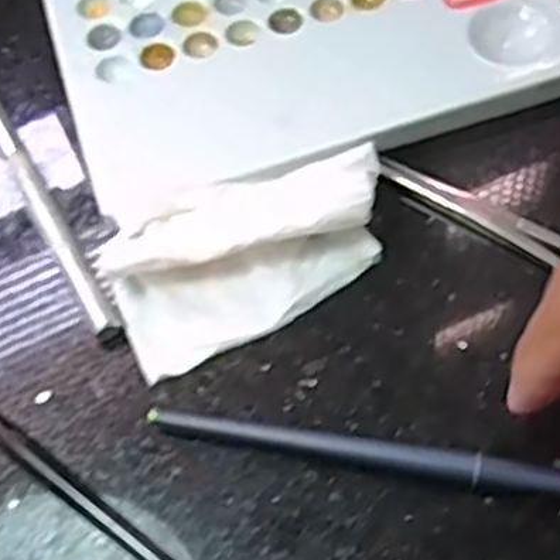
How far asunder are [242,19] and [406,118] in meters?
0.064

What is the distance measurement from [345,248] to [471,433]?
6.4 centimetres

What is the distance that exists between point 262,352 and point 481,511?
0.073m

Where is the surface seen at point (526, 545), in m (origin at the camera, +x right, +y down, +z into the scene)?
(0.061, 0.066, 0.229)

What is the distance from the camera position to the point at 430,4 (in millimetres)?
303

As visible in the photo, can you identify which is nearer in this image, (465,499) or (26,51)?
(465,499)

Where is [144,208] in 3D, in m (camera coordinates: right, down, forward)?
(-0.038, -0.020, 0.275)

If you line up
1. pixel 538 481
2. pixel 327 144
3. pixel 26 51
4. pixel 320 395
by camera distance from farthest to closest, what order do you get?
pixel 26 51 → pixel 327 144 → pixel 320 395 → pixel 538 481

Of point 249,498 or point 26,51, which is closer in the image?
point 249,498

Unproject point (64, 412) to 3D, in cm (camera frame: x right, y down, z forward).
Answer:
(-5.7, 3.6, 25.8)

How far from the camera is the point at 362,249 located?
0.269m

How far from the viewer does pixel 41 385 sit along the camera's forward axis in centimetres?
26.2

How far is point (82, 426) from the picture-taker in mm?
255

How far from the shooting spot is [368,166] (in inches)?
10.48

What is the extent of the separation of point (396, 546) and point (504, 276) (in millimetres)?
82

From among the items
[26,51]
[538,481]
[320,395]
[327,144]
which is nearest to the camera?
[538,481]

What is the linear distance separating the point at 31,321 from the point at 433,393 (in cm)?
11.4

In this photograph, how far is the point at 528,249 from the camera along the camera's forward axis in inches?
10.41

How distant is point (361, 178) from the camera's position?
262mm

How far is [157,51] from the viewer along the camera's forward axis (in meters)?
0.303

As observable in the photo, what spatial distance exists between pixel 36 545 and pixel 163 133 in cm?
12.3

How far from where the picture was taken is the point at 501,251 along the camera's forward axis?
267 mm

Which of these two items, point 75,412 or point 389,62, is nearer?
point 75,412
